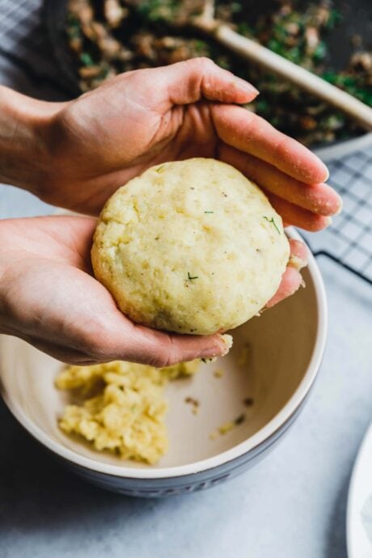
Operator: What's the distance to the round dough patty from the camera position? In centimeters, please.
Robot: 52.5 centimetres
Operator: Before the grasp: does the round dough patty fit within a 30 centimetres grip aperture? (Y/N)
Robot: Y
